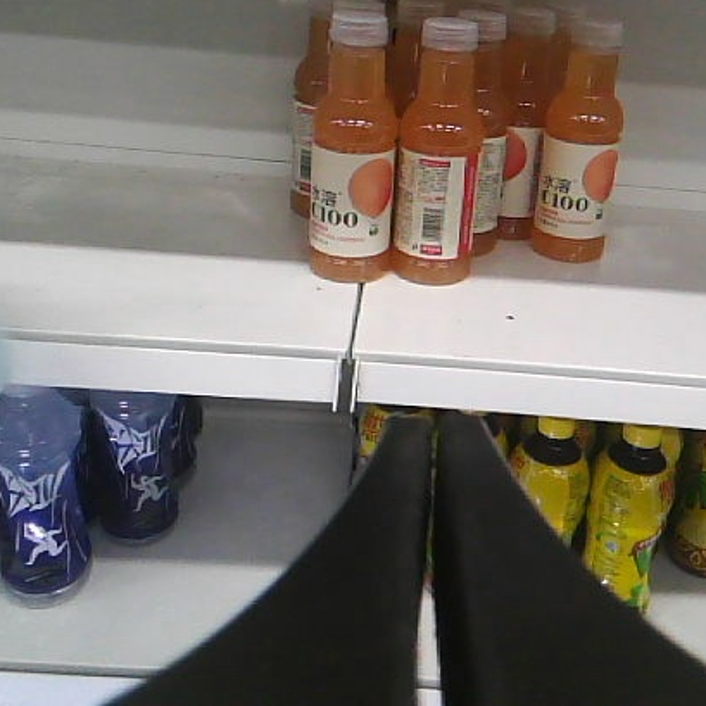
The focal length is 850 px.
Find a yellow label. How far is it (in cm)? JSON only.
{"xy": [627, 515], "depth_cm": 68.3}
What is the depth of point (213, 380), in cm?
55.9
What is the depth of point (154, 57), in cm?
81.3
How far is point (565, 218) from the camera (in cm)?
71.3
